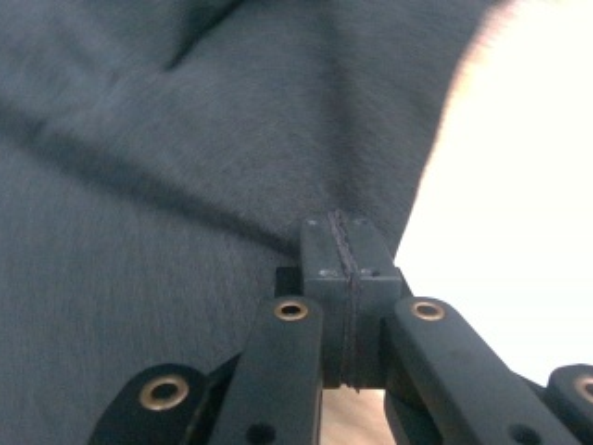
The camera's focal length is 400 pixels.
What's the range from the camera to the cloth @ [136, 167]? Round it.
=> 13 cm.
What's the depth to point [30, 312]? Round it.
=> 11 cm.
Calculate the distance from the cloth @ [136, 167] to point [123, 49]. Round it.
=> 5 cm.
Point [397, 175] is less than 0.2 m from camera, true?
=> Yes.
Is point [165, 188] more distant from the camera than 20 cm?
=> No.
